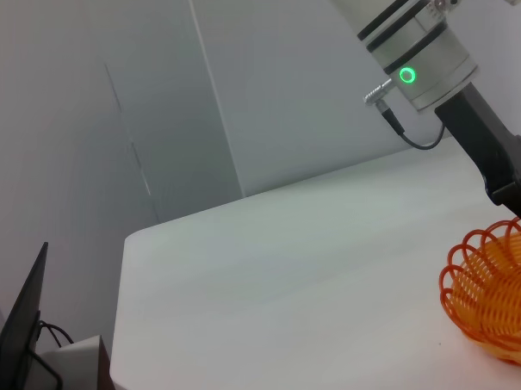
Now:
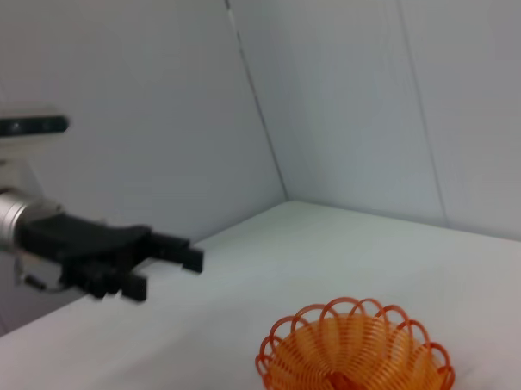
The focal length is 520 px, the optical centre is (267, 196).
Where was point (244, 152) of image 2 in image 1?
hidden
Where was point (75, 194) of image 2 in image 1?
[243, 98]
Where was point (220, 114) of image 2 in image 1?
hidden
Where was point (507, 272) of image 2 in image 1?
out of view
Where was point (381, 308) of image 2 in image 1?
out of view
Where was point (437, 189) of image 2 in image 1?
out of view
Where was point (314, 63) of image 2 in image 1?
out of view
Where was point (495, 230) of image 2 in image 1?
out of view
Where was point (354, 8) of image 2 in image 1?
out of view
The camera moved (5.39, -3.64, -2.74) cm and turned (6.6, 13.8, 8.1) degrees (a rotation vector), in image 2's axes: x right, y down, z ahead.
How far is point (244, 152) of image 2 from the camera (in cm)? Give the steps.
In image 1: hidden, so can't triangulate
Depth ≈ 95.6 cm
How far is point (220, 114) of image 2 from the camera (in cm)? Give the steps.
In image 1: hidden, so can't triangulate
Depth ≈ 92.5 cm
